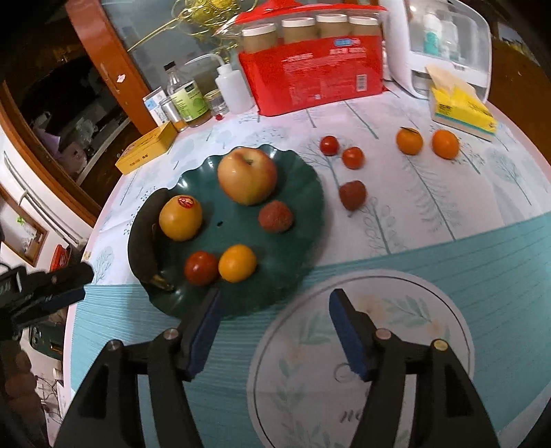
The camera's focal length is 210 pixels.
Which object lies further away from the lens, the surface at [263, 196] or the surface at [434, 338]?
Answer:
the surface at [263, 196]
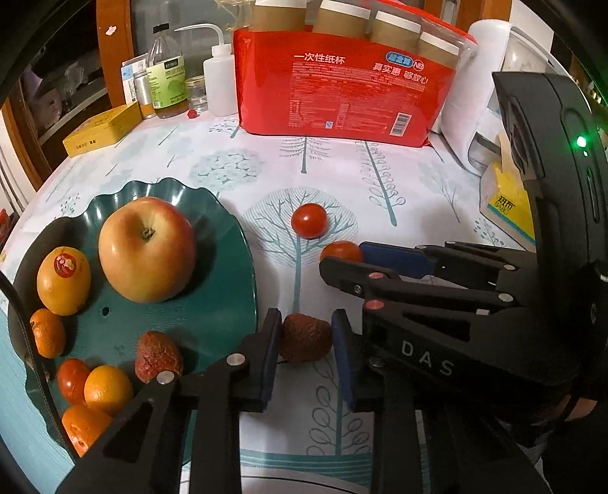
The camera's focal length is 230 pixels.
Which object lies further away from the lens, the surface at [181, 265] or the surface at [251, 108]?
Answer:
the surface at [251, 108]
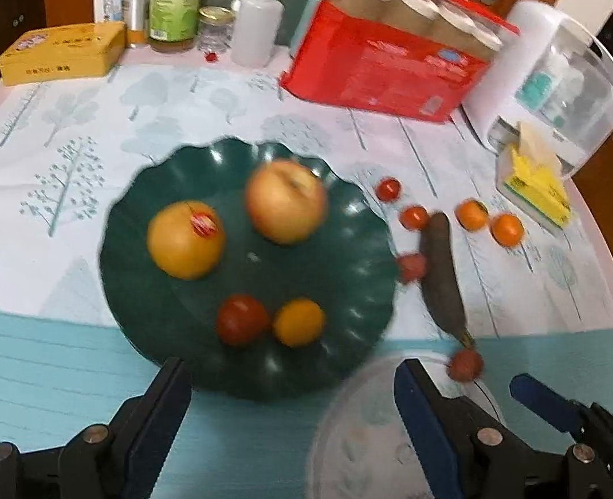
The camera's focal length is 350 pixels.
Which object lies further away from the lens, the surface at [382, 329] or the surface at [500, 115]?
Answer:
the surface at [500, 115]
